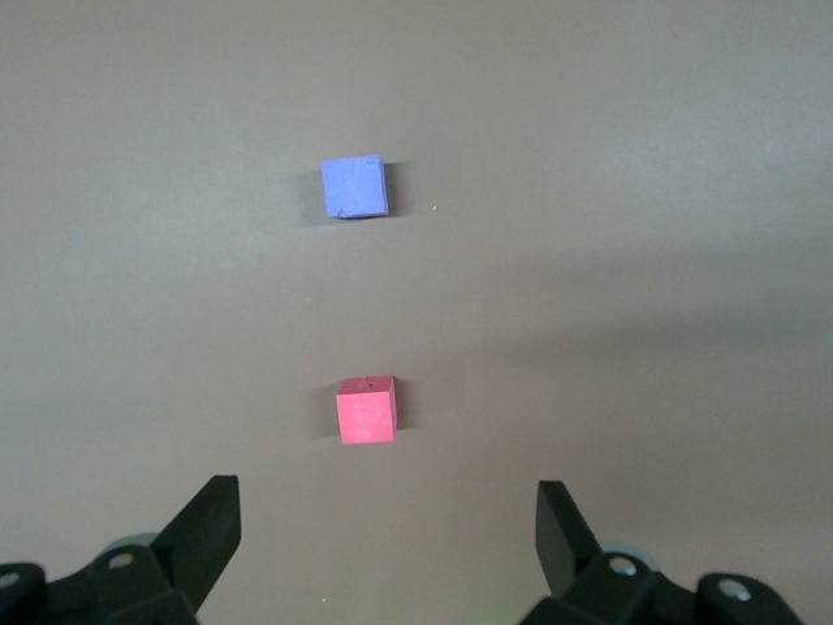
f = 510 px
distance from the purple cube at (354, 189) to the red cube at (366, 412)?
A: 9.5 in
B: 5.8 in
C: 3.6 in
A
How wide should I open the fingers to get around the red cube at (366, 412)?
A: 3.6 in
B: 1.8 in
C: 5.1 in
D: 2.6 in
D
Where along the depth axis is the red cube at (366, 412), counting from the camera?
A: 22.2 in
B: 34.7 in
A
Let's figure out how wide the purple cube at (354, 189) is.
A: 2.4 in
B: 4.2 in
A
